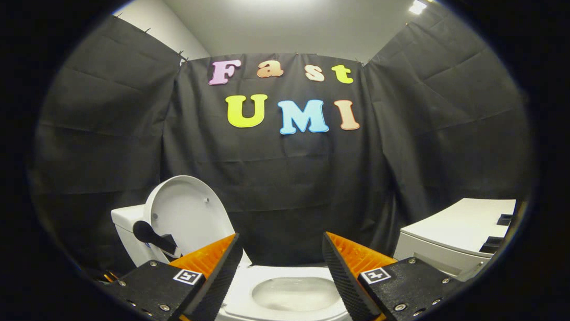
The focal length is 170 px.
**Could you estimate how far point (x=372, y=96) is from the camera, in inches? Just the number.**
47.2

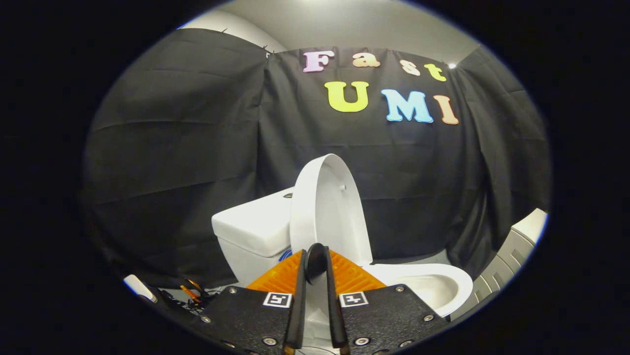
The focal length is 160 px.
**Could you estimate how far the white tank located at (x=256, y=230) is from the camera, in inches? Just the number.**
6.3

